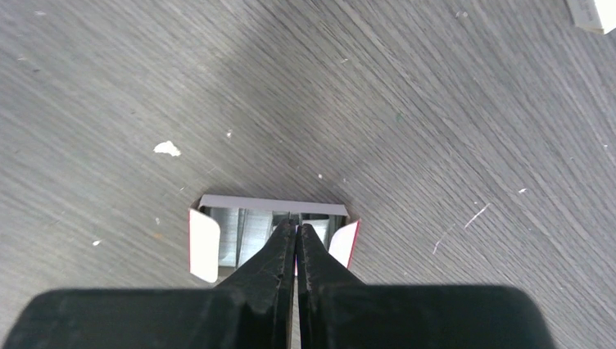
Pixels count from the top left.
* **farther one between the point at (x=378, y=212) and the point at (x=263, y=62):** the point at (x=378, y=212)
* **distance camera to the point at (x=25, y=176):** 0.149 meters
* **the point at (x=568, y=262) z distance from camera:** 0.204 meters
